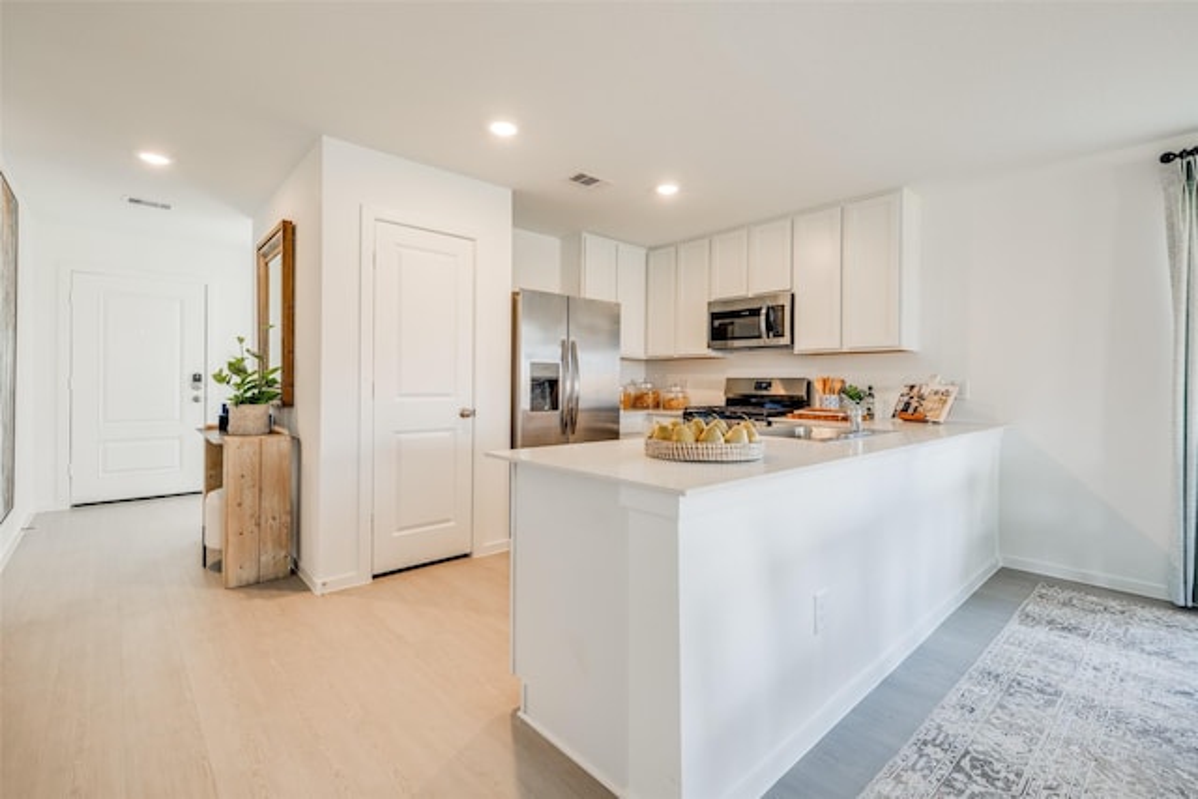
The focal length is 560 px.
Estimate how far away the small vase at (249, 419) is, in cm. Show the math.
Edge pixels: (228, 419), (270, 419)
Physical span ≈ 24.0 cm
Span in pixels = 270 - 228 = 42 px
Depth = focal length · physical span / span in pixels = 560 · 24.0 / 42 = 320.0 cm
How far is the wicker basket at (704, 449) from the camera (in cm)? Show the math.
Edge pixels: (644, 450), (763, 453)
Physical span ≈ 34.7 cm
Span in pixels = √((763 - 644)² + (453 - 450)²) = 119 px
Depth = focal length · physical span / span in pixels = 560 · 34.7 / 119 = 163.3 cm
